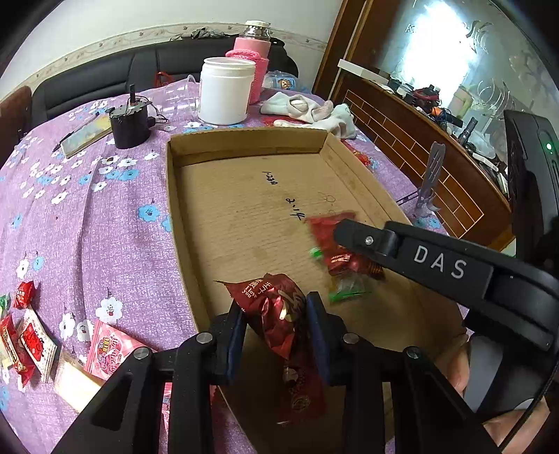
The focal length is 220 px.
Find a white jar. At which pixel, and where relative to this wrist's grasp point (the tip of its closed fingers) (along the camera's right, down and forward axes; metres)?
(225,91), offset (-0.074, -0.253, 0.122)

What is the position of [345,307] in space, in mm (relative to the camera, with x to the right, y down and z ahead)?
(56, 54, 163)

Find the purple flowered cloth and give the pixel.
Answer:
(87,227)

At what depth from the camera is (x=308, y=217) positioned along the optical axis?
8.16 inches

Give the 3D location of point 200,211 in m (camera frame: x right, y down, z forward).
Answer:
(-0.069, -0.027, 0.185)

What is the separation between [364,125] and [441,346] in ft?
3.526

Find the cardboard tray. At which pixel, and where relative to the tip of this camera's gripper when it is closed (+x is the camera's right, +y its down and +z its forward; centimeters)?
(244, 143), offset (-3.6, -14.6, 9.5)

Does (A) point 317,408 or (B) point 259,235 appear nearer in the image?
(A) point 317,408

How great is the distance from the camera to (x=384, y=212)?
0.217 m

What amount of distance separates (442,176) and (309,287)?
2.694 feet

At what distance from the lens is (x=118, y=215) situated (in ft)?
0.541

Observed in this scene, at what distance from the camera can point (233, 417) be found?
0.104 meters

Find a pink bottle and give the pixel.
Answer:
(254, 59)

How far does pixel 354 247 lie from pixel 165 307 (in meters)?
0.136

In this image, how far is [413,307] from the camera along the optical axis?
177 millimetres

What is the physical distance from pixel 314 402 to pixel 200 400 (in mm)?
94

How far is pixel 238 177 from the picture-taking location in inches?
8.60

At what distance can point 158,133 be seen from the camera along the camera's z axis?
25.5cm

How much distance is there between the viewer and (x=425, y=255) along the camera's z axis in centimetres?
5.9

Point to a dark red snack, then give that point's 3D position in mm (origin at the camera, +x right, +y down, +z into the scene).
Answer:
[279, 314], at (2, 35, 97)

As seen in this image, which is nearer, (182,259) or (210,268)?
(182,259)

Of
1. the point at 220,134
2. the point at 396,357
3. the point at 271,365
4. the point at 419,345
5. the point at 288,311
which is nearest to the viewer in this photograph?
the point at 396,357
